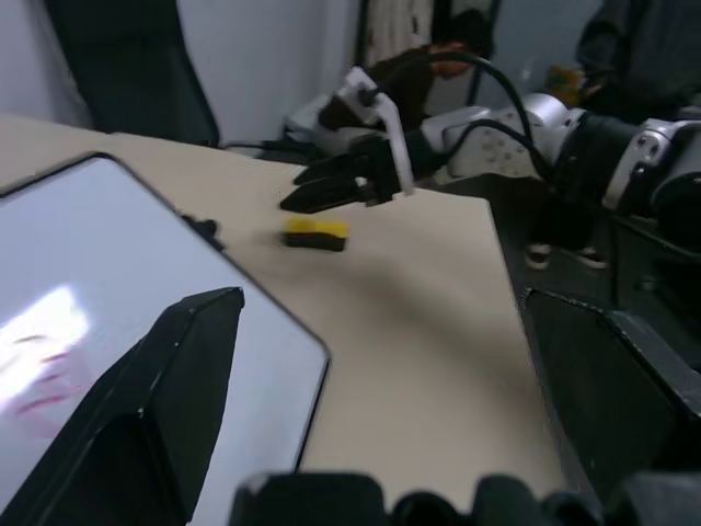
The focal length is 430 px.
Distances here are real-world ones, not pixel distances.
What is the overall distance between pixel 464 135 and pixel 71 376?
1.110ft

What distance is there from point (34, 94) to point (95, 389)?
104.2 cm

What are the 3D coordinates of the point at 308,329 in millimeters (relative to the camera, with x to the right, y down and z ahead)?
(-35, 54, 365)

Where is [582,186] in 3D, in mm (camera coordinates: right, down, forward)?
(184, -62, 341)

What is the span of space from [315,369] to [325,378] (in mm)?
10

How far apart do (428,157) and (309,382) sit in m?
0.224

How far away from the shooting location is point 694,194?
0.943ft

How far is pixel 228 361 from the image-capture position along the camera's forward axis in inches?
3.72

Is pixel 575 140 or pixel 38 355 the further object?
pixel 575 140

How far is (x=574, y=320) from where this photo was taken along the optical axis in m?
0.084

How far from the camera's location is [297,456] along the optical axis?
284 mm

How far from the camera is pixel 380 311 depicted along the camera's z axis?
0.423m

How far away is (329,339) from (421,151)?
188mm

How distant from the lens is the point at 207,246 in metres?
0.335

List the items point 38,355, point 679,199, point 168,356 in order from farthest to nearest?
point 679,199, point 38,355, point 168,356

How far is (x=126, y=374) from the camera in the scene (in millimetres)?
63

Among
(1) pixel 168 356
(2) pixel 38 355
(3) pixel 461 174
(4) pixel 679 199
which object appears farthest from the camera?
(3) pixel 461 174

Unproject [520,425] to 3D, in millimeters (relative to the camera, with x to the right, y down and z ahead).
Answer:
(135, 127, 338)

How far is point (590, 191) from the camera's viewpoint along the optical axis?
341 mm

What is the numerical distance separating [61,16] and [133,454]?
42.14 inches

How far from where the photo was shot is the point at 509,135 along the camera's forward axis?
0.358 meters

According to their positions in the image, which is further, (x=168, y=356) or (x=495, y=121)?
(x=495, y=121)

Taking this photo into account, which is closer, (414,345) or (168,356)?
(168,356)
